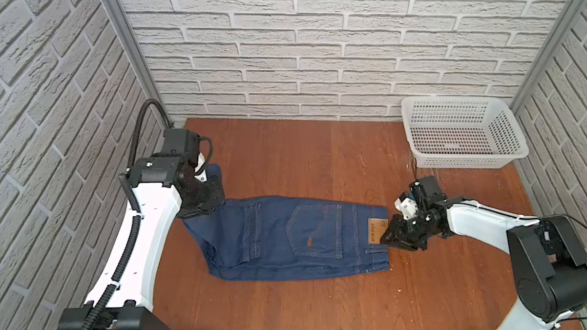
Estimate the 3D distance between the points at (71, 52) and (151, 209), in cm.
53.0
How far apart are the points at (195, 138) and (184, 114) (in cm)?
65.3
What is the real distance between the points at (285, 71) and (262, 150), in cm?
26.8
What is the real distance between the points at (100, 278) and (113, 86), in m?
0.690
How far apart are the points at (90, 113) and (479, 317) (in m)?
1.055
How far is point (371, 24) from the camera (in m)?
1.001
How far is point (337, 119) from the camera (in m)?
1.272
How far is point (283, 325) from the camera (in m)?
0.824
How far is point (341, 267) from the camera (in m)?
0.913
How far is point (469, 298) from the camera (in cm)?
87.1
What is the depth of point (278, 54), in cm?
107.7
